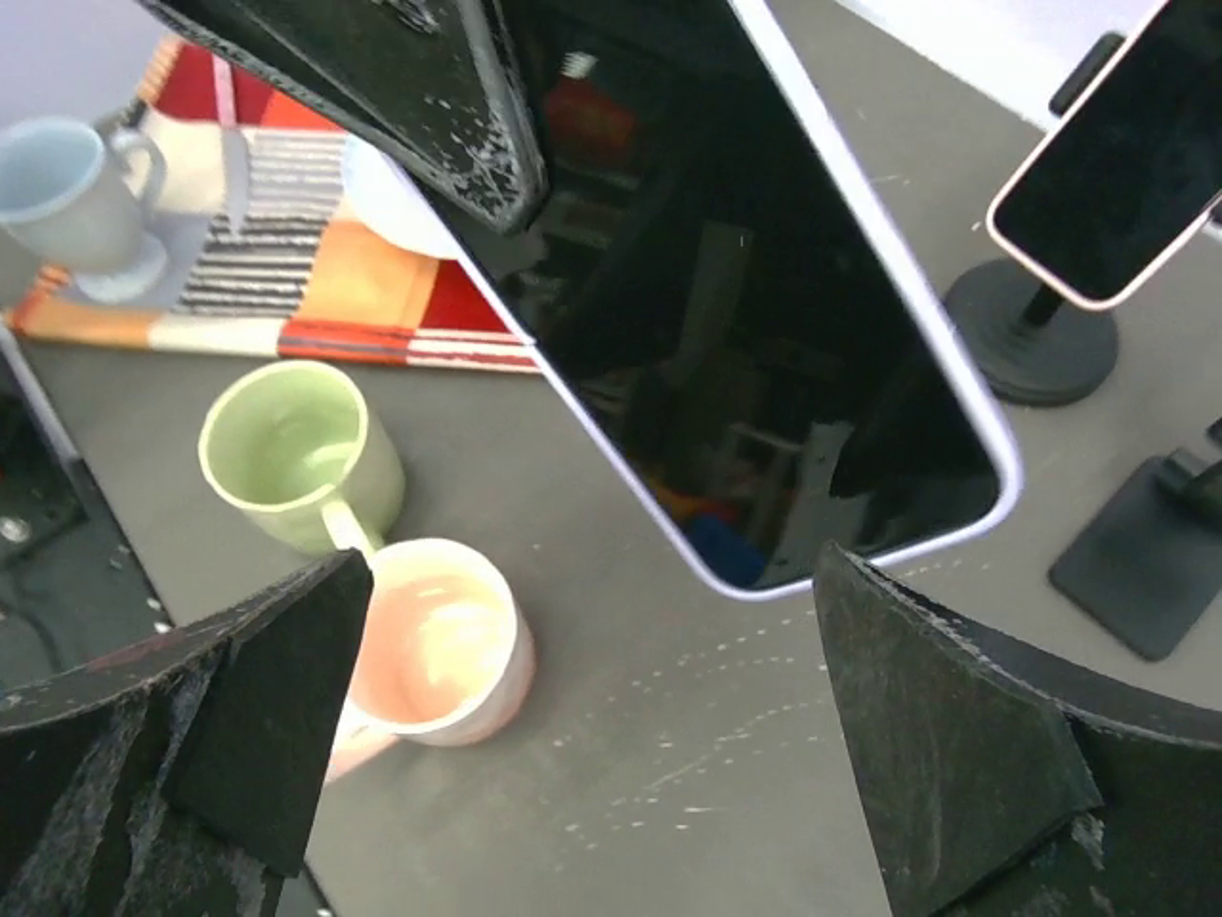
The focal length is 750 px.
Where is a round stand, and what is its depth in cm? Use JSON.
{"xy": [1051, 363], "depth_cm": 46.7}
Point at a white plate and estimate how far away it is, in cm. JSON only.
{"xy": [388, 201], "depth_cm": 52.4}
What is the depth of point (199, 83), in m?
0.621
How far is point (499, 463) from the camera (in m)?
0.469
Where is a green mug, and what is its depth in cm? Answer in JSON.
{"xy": [298, 453], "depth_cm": 45.1}
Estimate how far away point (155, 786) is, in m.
0.079
